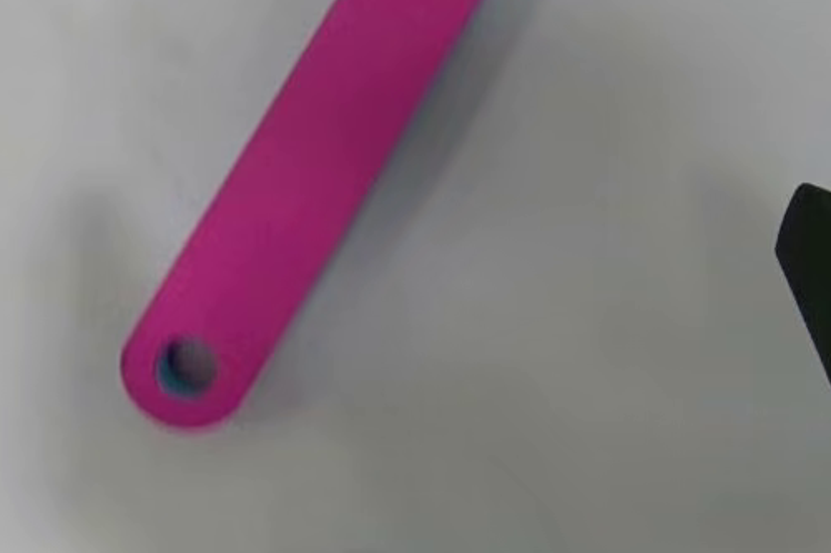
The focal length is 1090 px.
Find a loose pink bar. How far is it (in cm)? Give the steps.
Position in the image: (356, 78)
Edge pixels: (308, 46), (416, 111)
Apparent size = √((416 - 308)² + (111 - 46)²) = 126 px
Physical size ≈ 2.0 cm
Distance from the camera = focal length · physical size / apparent size = 1090 · 2.0 / 126 = 17.3 cm
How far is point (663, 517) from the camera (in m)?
0.17
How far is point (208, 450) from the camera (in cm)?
17.2
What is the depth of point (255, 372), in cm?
16.2
